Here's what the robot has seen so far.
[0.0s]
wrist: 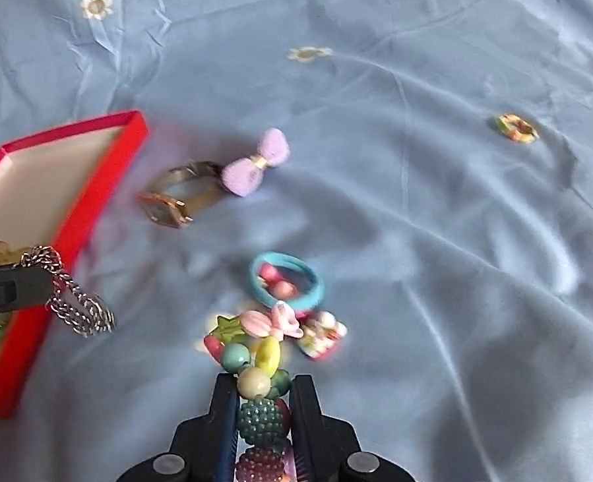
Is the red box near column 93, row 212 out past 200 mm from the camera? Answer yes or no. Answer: yes
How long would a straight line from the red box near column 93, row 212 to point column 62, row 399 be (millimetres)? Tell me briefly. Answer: 153 mm
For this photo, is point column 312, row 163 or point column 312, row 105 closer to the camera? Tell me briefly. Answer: Point column 312, row 163 is closest.
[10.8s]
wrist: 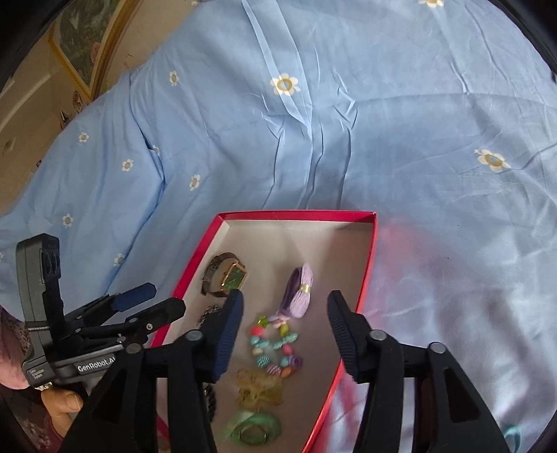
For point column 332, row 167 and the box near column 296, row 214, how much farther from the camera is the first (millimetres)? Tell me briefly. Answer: Point column 332, row 167 is 50 mm farther back.
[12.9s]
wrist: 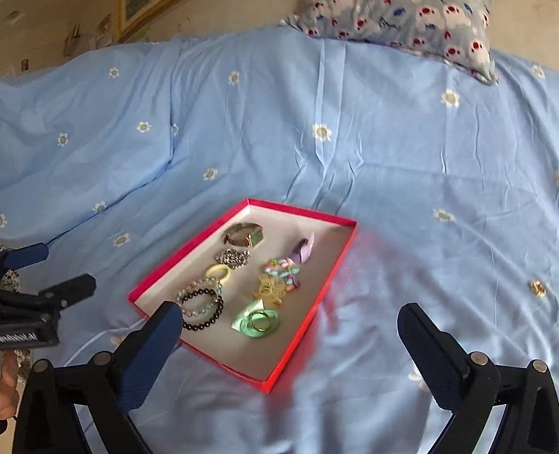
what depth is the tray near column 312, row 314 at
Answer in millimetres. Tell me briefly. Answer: I'd estimate 264 mm.
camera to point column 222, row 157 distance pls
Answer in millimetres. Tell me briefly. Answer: It's roughly 702 mm from the lens.
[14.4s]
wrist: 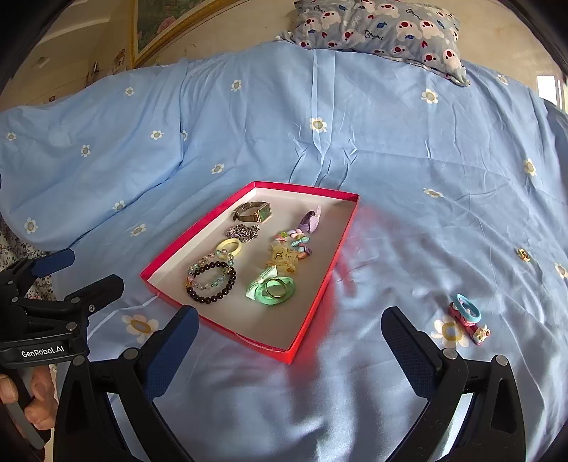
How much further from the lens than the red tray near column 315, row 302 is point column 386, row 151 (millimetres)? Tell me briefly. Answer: Approximately 260 mm.
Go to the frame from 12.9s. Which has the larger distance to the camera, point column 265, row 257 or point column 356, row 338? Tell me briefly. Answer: Point column 265, row 257 is the more distant one.
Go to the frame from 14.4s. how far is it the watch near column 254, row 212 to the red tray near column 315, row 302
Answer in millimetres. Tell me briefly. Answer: My estimate is 215 mm.
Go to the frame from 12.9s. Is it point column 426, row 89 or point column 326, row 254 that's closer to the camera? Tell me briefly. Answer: It looks like point column 326, row 254 is nearer.
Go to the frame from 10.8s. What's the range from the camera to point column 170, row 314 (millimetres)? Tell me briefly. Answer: I'd estimate 146 mm.
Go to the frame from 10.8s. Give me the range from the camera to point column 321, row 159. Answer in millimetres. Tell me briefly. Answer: 302 mm.
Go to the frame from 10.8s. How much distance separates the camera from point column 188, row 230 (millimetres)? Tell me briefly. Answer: The depth is 389 mm.
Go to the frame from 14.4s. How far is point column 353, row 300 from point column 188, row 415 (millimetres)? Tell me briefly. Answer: ~188 mm
